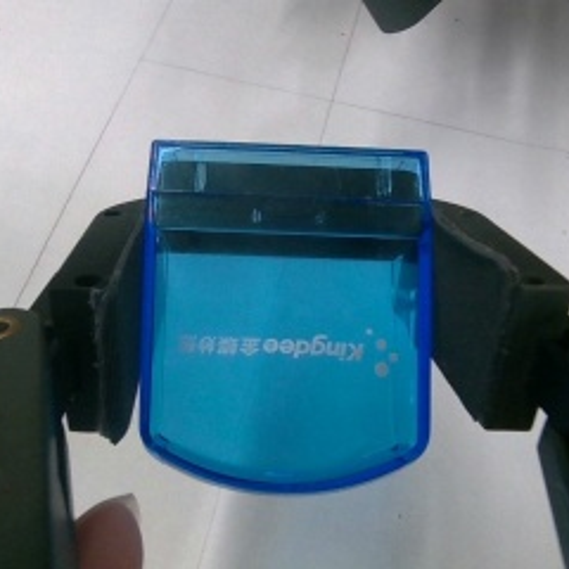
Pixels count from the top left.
The breadth of the small translucent blue box at 285,337 is about 4.6 centimetres.
The small translucent blue box at 285,337 appears at a camera distance of 8.1 centimetres.
